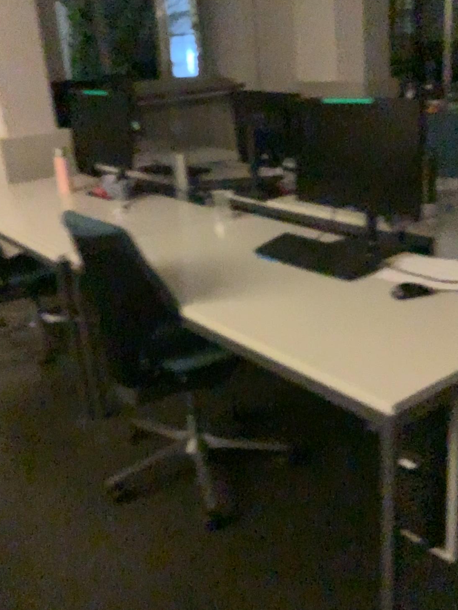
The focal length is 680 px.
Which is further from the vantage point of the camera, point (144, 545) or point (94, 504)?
point (94, 504)

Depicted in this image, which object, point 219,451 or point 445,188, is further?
point 445,188

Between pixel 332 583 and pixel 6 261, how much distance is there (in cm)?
236

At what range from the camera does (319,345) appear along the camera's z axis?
1.65m

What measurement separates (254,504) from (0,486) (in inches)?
36.9

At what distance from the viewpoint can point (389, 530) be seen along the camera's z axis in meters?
1.73

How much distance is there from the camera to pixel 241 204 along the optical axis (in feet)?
9.93

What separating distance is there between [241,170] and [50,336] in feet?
4.44

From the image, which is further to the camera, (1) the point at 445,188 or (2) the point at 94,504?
(1) the point at 445,188

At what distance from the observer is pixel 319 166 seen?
230 centimetres

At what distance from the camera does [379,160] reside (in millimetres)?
2087

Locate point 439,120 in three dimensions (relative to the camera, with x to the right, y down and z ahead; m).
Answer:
(1.03, -0.91, 3.29)

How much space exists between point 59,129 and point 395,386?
11.4 feet

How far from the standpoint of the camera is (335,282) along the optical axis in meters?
2.04

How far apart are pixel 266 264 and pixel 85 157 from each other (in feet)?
5.97

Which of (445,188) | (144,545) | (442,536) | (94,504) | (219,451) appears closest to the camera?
(442,536)

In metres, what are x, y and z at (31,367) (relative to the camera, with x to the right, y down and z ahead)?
(-0.96, 0.30, 3.31)

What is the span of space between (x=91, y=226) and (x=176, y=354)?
1.87 ft

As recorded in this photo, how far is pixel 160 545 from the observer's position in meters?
2.09

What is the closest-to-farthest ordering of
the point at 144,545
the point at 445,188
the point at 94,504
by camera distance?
the point at 144,545 < the point at 94,504 < the point at 445,188

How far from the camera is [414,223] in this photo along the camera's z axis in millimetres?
2081

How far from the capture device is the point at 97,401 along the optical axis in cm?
287

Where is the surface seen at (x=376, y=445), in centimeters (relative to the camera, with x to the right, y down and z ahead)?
(48, 45, 217)
